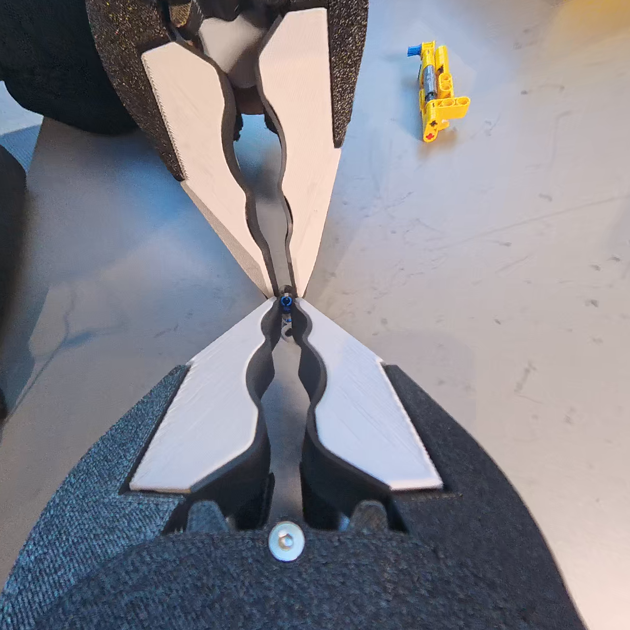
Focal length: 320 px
What's nearer the camera in this picture, the surface at (590, 376) or the surface at (190, 174)?
Looks like the surface at (190, 174).

What's nearer the camera in this picture, the surface at (394, 219) or the surface at (107, 437)?
Looks like the surface at (107, 437).

What's nearer the camera in this picture, the surface at (293, 510) or the surface at (539, 334)?
Looks like the surface at (293, 510).

the surface at (169, 1) further than 20 centimetres from cam
(yes/no)
no

Determine the distance from the surface at (590, 376) to the surface at (169, 1).
That's roughly 21.7 centimetres.

The surface at (190, 174) is how far from the surface at (394, 219)?
Straight line: 11.7 centimetres.

Between the surface at (539, 334) and the surface at (293, 510), how far is it?
About 14.0 centimetres, straight-line.

